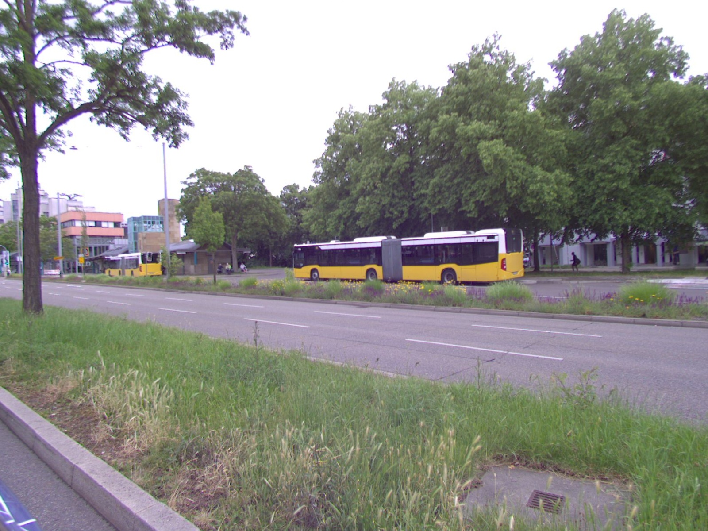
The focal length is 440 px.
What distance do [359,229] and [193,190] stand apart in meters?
23.6

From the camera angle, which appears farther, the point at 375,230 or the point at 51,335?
the point at 375,230

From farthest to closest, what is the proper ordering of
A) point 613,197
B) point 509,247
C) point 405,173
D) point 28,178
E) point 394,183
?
point 405,173, point 394,183, point 613,197, point 509,247, point 28,178

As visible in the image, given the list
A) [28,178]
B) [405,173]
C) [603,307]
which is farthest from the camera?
[405,173]

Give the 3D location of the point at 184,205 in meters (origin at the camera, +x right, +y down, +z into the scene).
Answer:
(-19.92, -6.77, 51.17)

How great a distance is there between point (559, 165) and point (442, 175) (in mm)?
6800

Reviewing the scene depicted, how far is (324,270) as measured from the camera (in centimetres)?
3311

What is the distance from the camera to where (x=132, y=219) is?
68048 millimetres

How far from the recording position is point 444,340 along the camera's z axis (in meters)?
9.10

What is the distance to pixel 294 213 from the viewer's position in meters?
77.2

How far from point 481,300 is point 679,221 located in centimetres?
1761

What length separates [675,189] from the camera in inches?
1040

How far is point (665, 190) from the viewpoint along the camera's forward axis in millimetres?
25160

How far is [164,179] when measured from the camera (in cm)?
3403

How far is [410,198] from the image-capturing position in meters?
32.7

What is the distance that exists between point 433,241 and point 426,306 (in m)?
10.9

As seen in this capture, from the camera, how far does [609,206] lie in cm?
2585

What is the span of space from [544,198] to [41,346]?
914 inches

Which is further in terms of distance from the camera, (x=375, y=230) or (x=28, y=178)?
(x=375, y=230)

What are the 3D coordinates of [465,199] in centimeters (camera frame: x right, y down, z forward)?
(676, -390, 2711)

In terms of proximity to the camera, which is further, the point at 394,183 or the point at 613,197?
the point at 394,183

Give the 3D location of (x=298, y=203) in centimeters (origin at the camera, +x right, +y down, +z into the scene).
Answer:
(-944, -1026, 7527)

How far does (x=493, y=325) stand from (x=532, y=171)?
17.5 metres
